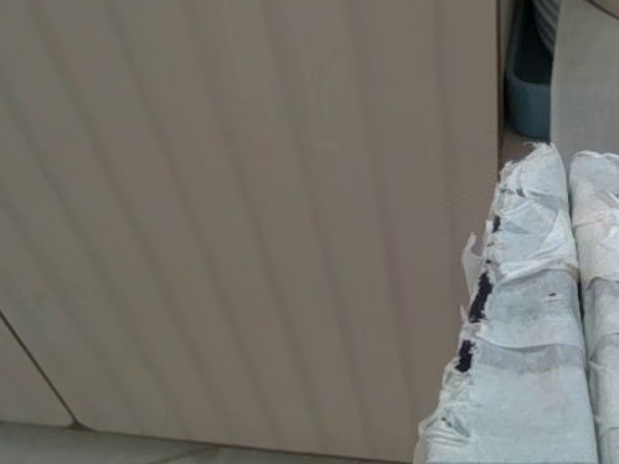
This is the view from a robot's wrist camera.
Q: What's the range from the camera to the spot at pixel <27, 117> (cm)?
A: Around 53.9 centimetres.
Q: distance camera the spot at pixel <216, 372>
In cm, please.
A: Approximately 70.7 centimetres.
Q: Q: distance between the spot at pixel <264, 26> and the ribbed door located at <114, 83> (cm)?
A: Around 10.7 centimetres, point to point.
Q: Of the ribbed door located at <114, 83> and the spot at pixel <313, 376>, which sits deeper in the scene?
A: The spot at pixel <313, 376>, by depth.
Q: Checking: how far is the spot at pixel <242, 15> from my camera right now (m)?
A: About 0.438 metres from the camera.
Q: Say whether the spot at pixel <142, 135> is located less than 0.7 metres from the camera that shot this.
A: Yes
